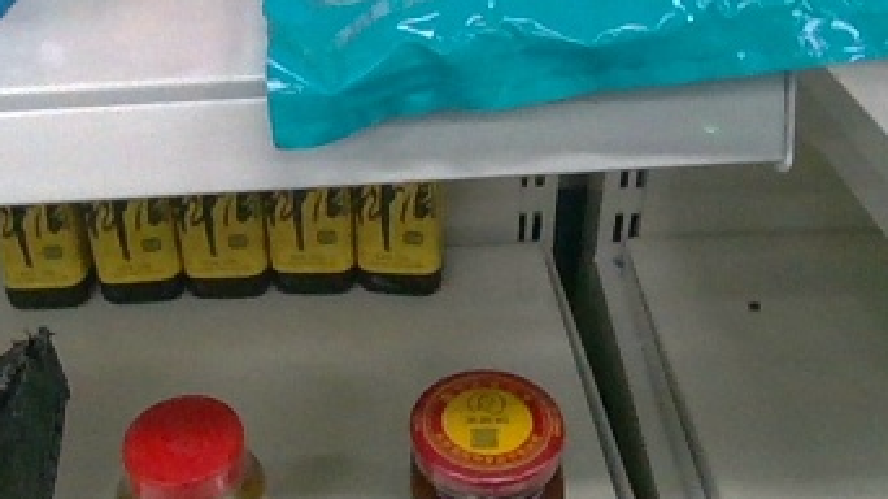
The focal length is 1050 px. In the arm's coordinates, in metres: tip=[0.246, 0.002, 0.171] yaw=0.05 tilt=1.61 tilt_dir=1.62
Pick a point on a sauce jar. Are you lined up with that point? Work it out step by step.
Sauce jar: at (486, 497)
Where the gripper would land if lowered straight down: below the image
Gap right in the image ≈ 0.030 m
Gap up in the image ≈ 0.251 m
Image right, in the arm's axes = (cos(yaw), sin(yaw)) = (cos(0.05), sin(0.05)) = (0.999, 0.050)
Image up, in the arm's axes = (-sin(yaw), cos(yaw)) = (-0.050, 0.999)
Move = gap right · image right + gap up · image up = 0.030 · (0.999, 0.050) + 0.251 · (-0.050, 0.999) = (0.017, 0.252) m
Target = tip + move = (0.246, 0.002) + (0.017, 0.252) = (0.263, 0.254) m
Length of the move = √(0.017² + 0.252²) = 0.253 m
Lined up (within 0.02 m)? 0.253 ≥ 0.02, so no
